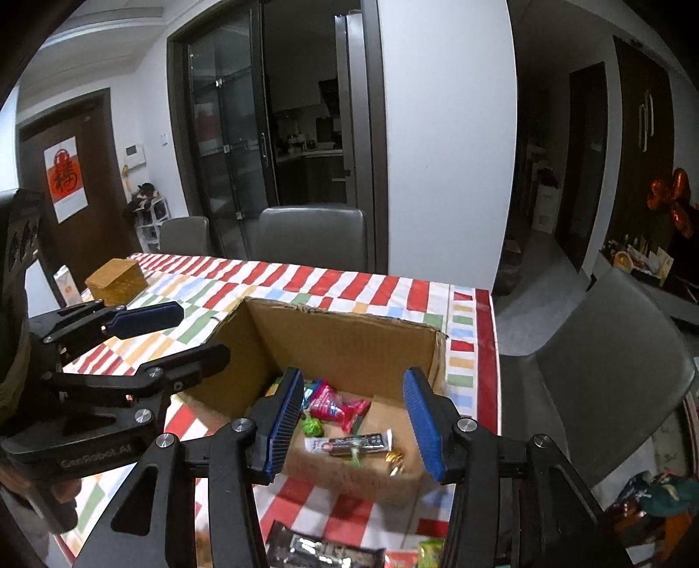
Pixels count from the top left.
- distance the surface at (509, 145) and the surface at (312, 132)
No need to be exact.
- Roughly 3.2 metres in a straight line.
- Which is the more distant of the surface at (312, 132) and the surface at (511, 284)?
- The surface at (312, 132) is deeper.
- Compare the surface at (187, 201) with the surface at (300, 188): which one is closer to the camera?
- The surface at (187, 201).
